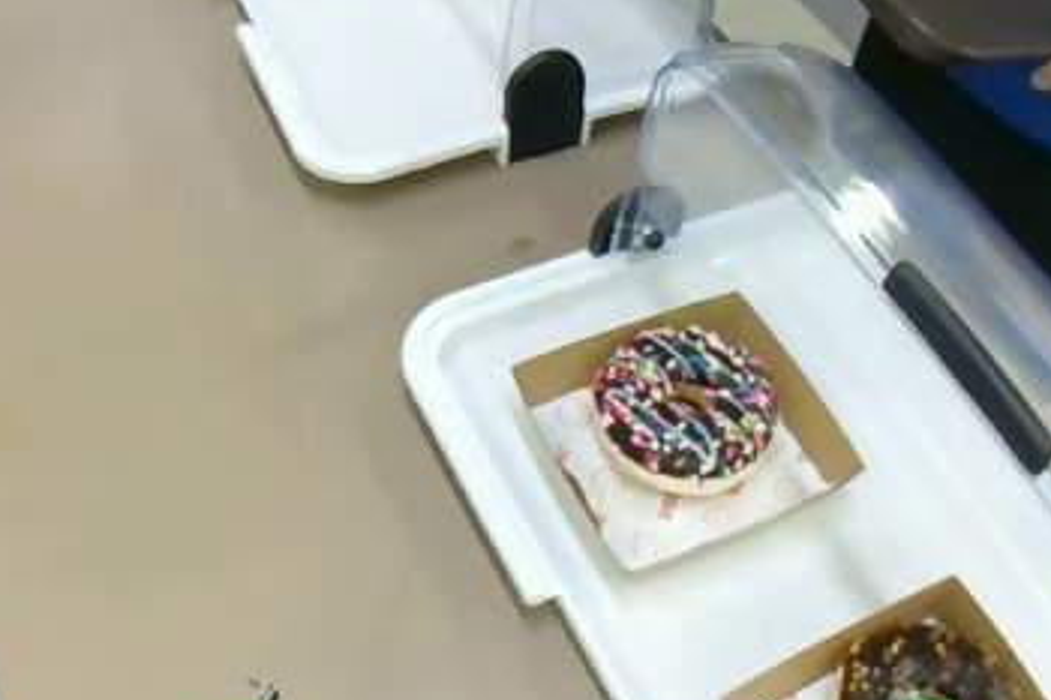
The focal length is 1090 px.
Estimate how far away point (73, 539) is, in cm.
51.1
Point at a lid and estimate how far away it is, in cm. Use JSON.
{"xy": [752, 130], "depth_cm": 44.5}
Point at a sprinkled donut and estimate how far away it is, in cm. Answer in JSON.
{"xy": [686, 404], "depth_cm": 53.9}
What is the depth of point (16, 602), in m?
0.49
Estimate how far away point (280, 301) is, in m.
0.60
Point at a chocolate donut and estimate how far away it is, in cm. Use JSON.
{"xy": [926, 659], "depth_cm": 48.1}
